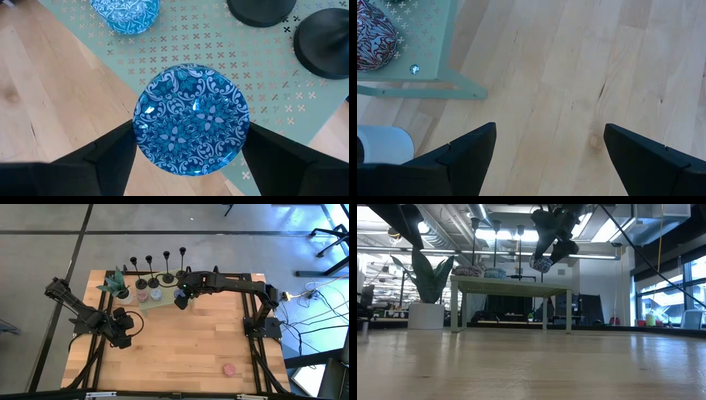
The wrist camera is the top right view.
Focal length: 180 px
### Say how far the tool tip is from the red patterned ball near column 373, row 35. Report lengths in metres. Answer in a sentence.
From the fingertips, the distance to the red patterned ball near column 373, row 35 comes to 0.16m.

